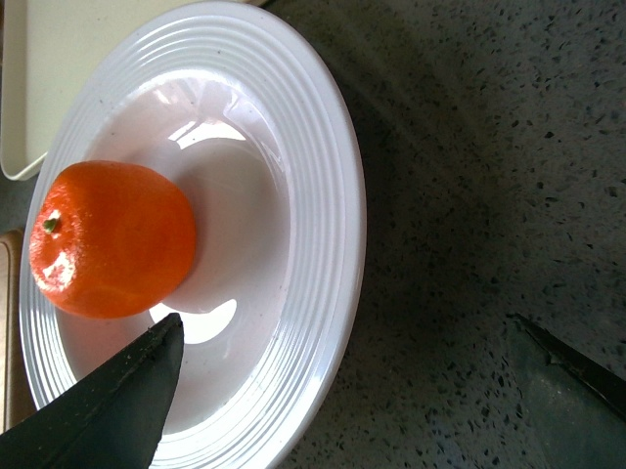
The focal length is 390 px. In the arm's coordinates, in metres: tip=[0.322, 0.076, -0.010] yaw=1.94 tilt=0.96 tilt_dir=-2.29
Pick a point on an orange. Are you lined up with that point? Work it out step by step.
Orange: at (111, 246)
Going straight down, the gripper lands at: (409, 335)
Error right in the picture ≈ -0.099 m
Error up in the picture ≈ 0.032 m
Picture right, in the arm's axes = (cos(yaw), sin(yaw)) = (cos(1.94), sin(1.94)) = (-0.361, 0.933)
Picture up, in the arm's axes = (-sin(yaw), cos(yaw)) = (-0.933, -0.361)
Move = error right × picture right + error up × picture up = -0.099 × (-0.361, 0.933) + 0.032 × (-0.933, -0.361) = (0.006, -0.104) m
Goal = tip + move = (0.322, 0.076) + (0.006, -0.104) = (0.328, -0.028) m
Length of the move = √(0.006² + (-0.104)²) = 0.104 m
Lined up (within 0.02 m)? 0.104 ≥ 0.02, so no
